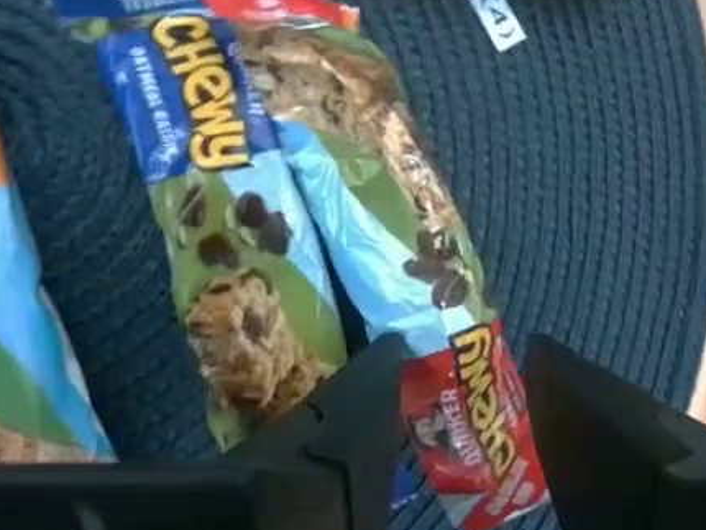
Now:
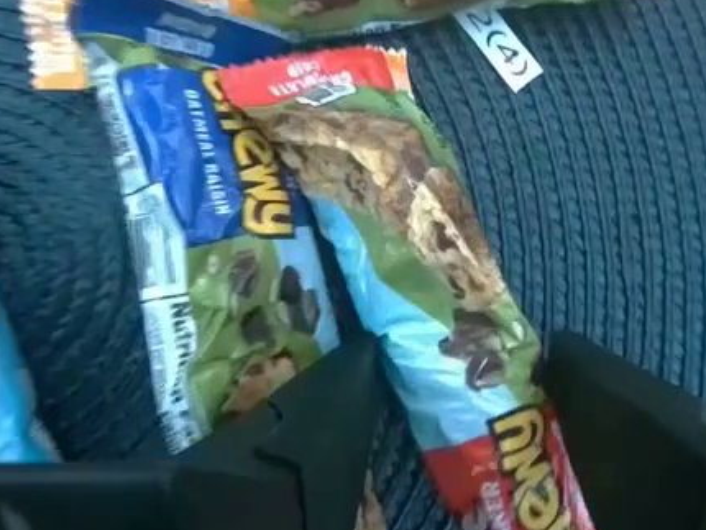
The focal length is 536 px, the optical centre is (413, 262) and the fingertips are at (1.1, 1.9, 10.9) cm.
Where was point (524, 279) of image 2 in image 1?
[489, 216]
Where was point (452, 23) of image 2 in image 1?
out of view
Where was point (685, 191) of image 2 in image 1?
[630, 159]
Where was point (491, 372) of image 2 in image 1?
[453, 293]
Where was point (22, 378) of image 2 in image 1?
[33, 245]
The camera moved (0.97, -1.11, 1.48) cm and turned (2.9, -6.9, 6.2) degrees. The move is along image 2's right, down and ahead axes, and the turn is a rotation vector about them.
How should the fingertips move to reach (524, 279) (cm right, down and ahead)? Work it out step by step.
Match in image 1: (489, 216)
Lens distortion: small
With the camera's turn undone = (489, 216) rotated by (-2.9, 6.9, -6.2) degrees = (552, 231)
Parallax in y = 231 - 279 = -48 px
Pixels from centre = 231 - 262 = -31 px
Depth = (focal length * move down - pixels from centre * move ahead) / parallax = (536 * (-1.11) - (-31) * 1.48) / (-48) = (-594.96 - (-45.88)) / (-48) = -549.08 / (-48) = 11.4 cm
Right of the camera = (x - centre x) * depth / focal length = (524 - 413) * 11.4 / 536 = 2.4 cm
Down from the camera = (y - centre y) * depth / focal length = (279 - 262) * 11.4 / 536 = 0.4 cm
Offset = (right, down, depth) - fingertips = (2.4, 0.4, 11.4) - (1.1, 1.9, 10.9) = (1.3, -1.5, 0.5) cm
If I closed now, would that point be between the fingertips? maybe
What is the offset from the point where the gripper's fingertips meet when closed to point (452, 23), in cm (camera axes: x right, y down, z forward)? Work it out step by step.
Match in image 1: out of view, so can't triangulate
Estimated depth ~ 11.8 cm
Right of the camera = (x - centre x) * depth / focal length = (452 - 413) * 11.8 / 536 = 0.9 cm
Down from the camera = (y - centre y) * depth / focal length = (23 - 262) * 11.8 / 536 = -5.3 cm
Offset = (right, down, depth) - fingertips = (0.9, -5.3, 11.8) - (1.1, 1.9, 10.9) = (-0.2, -7.2, 0.9) cm
If I closed now, would that point be between the fingertips? no
